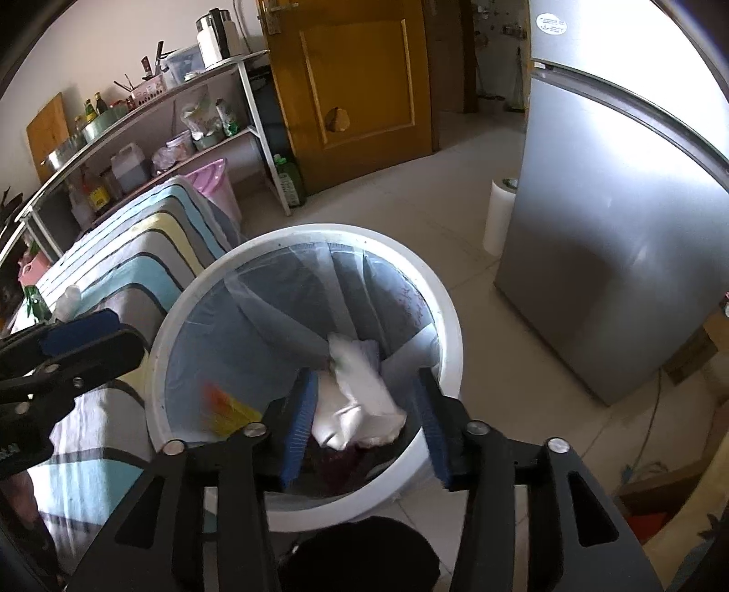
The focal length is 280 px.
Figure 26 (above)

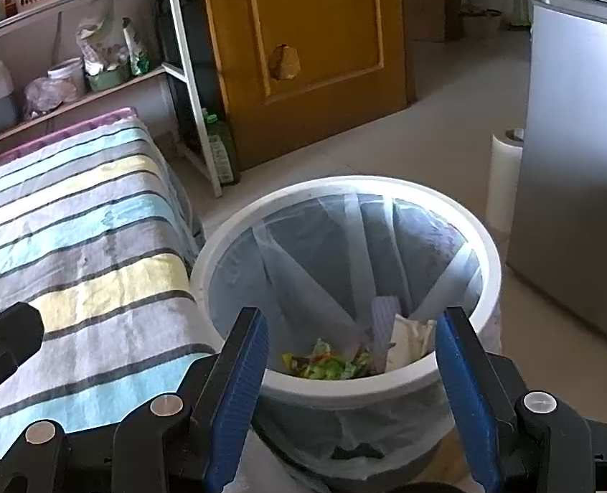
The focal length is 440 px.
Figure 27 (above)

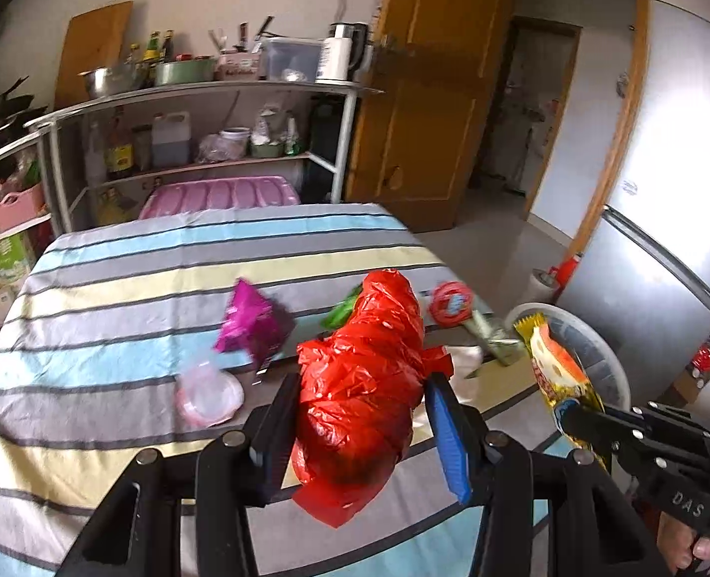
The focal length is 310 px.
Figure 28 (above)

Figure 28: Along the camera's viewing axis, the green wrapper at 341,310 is 9.3 inches out.
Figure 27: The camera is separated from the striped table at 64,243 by 13.4 inches.
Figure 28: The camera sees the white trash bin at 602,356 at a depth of 14.6 inches.
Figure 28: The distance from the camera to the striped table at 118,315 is 9.2 inches.
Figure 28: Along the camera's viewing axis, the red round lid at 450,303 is 11.4 inches out.
